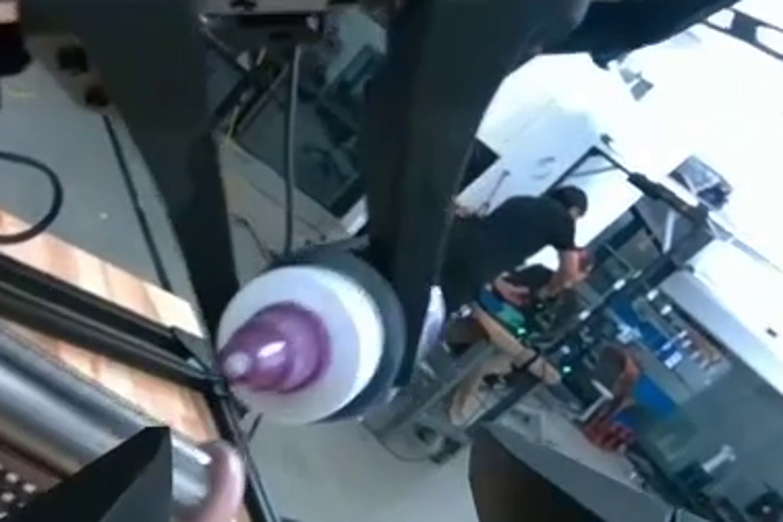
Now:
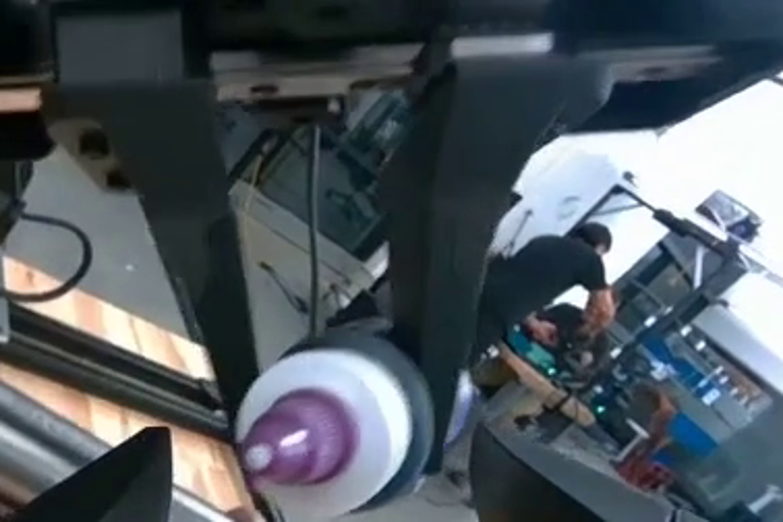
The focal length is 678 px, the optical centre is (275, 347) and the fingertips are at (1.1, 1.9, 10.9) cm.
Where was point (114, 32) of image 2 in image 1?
out of view
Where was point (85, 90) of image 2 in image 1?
[63, 2]
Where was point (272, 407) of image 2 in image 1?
[251, 318]
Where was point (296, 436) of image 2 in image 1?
[274, 347]
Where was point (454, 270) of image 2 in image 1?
[429, 185]
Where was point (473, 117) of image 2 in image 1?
[450, 37]
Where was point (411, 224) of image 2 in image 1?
[388, 142]
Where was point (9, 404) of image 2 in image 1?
out of view
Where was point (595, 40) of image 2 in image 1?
out of view
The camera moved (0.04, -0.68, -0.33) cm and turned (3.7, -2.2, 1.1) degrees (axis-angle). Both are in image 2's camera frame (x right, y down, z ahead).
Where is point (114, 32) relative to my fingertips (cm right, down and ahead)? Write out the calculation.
Match in image 1: out of view, so can't triangulate
Estimated depth ≈ 11.3 cm
Right of the camera = (x - centre x) × depth / focal length = (114 - 275) × 11.3 / 678 = -2.7 cm
Down from the camera = (y - centre y) × depth / focal length = (32 - 347) × 11.3 / 678 = -5.2 cm
Offset = (right, down, depth) - fingertips = (-2.7, -5.2, 11.3) - (1.1, 1.9, 10.9) = (-3.8, -7.1, 0.4) cm
Is that point where the fingertips would close? no
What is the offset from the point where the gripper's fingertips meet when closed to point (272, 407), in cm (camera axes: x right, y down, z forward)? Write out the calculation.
Match in image 1: (251, 318)
Lens distortion: small
With the camera's turn undone = (251, 318) rotated by (-3.7, 2.2, -1.1) degrees = (277, 362)
Disparity in y = 362 - 407 = -45 px
Pixels from centre = 362 - 347 = 15 px
Depth = (focal length × move down - pixels from centre × move ahead) / disparity = (678 × (-0.68) - 15 × (-0.33)) / (-45) = (-461.04 - (-4.95)) / (-45) = -456.09 / (-45) = 10.1 cm
Right of the camera = (x - centre x) × depth / focal length = (272 - 275) × 10.1 / 678 = 0.0 cm
Down from the camera = (y - centre y) × depth / focal length = (407 - 347) × 10.1 / 678 = 0.9 cm
Offset = (right, down, depth) - fingertips = (0.0, 0.9, 10.1) - (1.1, 1.9, 10.9) = (-1.1, -1.0, -0.8) cm
Is that point where the fingertips would close? maybe
